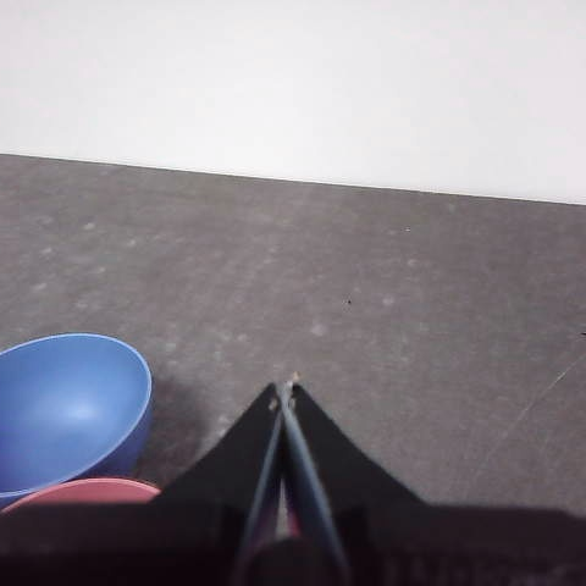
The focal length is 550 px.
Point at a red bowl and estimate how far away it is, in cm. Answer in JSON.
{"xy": [87, 488], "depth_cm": 32.1}
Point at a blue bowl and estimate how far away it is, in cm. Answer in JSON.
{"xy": [51, 412], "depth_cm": 43.4}
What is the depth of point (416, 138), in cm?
75.6
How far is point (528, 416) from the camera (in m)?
0.446
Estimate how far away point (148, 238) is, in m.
0.696
